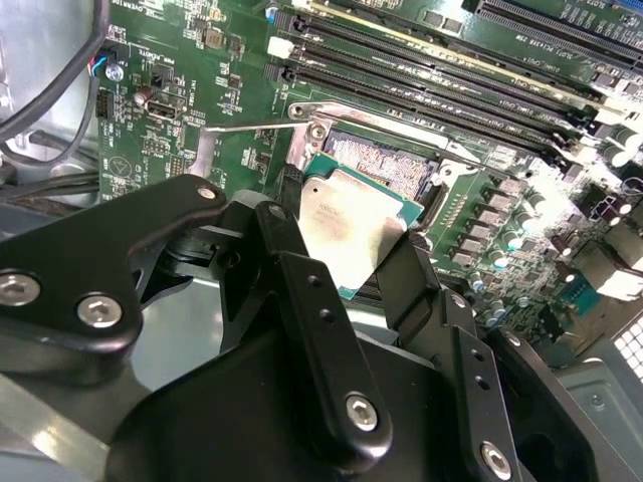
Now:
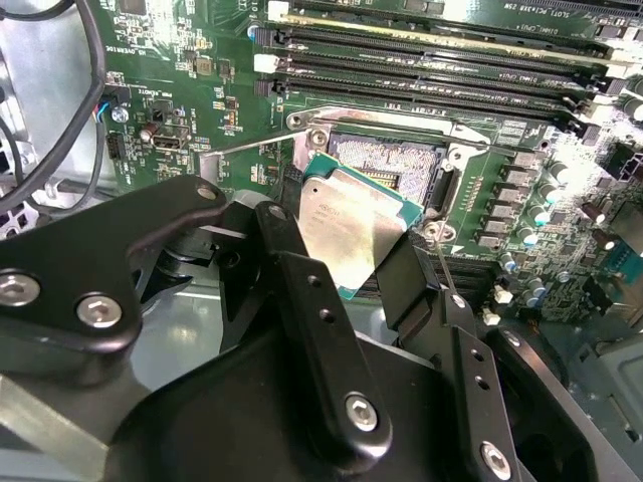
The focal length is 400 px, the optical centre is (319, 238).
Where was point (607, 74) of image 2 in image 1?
[596, 119]
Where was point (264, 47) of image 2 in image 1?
[279, 31]
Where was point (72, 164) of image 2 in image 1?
[50, 115]
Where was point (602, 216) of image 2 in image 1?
[568, 250]
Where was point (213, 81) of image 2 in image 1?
[220, 56]
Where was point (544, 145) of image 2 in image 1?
[528, 175]
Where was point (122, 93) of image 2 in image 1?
[121, 50]
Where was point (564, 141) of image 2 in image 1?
[546, 174]
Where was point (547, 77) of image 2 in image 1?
[542, 111]
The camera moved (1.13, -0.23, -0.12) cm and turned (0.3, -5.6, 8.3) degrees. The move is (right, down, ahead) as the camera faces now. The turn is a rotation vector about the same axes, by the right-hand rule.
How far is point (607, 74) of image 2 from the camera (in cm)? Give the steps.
In image 1: (596, 119)
Lens distortion: small
With the camera's turn undone = (596, 119) rotated by (-0.3, 5.6, -8.3) degrees = (635, 68)
Shift in x = 635 - 607 = 28 px
Pixels from centre = 635 - 319 = 316 px
Depth = (focal length × move right - pixels from centre × move ahead) / shift = (400 × 1.13 - 316 × (-0.12)) / 28 = (452 - (-37.92)) / 28 = 489.92 / 28 = 17.5 cm
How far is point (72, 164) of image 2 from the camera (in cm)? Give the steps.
In image 1: (50, 115)
Lens distortion: small
With the camera's turn undone = (50, 115) rotated by (-0.3, 5.6, -8.3) degrees = (90, 159)
Shift in x = 90 - 72 = 18 px
Pixels from centre = 90 - 319 = -229 px
Depth = (focal length × move right - pixels from centre × move ahead) / shift = (400 × 1.13 - (-229) × (-0.12)) / 18 = (452 - 27.48) / 18 = 424.52 / 18 = 23.6 cm
